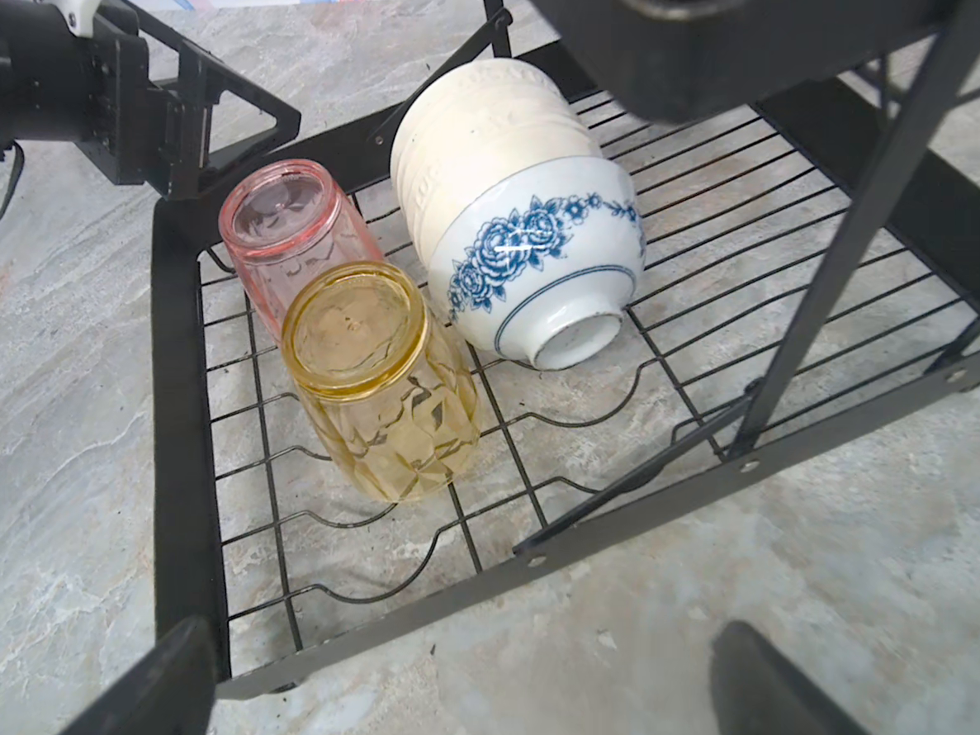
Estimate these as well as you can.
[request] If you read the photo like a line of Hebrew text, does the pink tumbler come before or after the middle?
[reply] after
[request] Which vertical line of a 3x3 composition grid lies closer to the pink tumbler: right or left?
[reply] left
